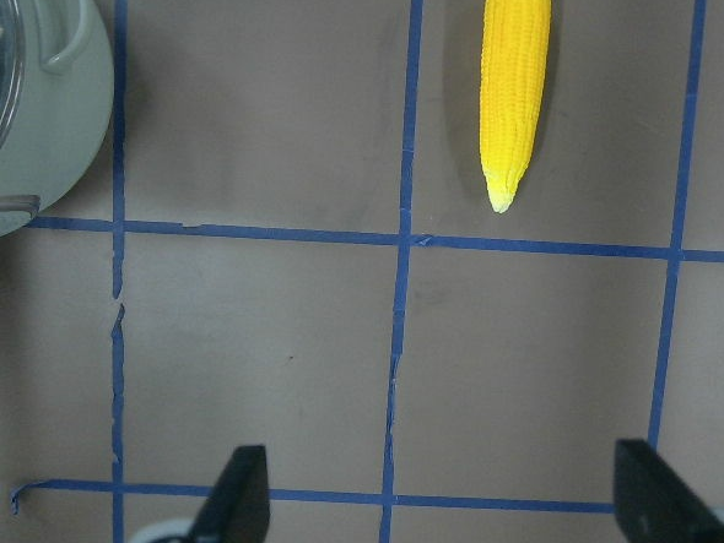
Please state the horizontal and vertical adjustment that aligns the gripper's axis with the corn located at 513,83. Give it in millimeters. right by 75 mm, up by 156 mm
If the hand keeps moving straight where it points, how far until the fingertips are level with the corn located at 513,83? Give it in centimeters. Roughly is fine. approximately 29 cm
